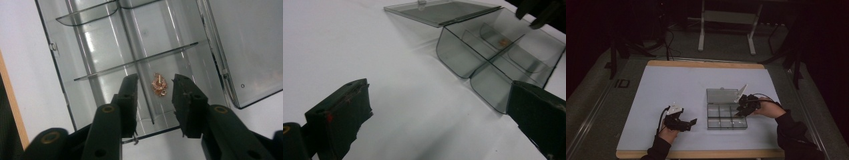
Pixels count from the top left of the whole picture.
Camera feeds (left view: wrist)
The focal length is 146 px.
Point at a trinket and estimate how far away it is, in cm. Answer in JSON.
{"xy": [159, 85], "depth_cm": 15.4}
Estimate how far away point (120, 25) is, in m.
0.154
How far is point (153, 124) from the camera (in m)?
0.156
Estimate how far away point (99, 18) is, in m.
0.155
